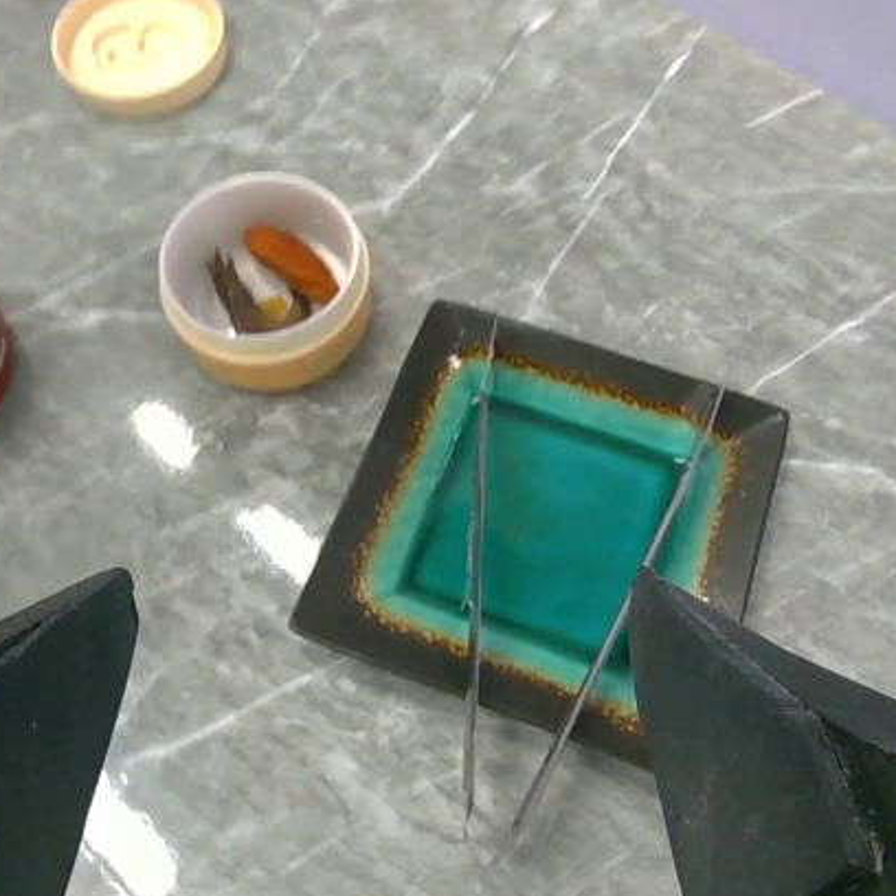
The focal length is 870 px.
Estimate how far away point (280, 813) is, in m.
0.414
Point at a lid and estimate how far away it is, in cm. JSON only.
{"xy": [139, 38], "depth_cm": 59.5}
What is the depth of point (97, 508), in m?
0.475
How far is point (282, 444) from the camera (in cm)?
48.6
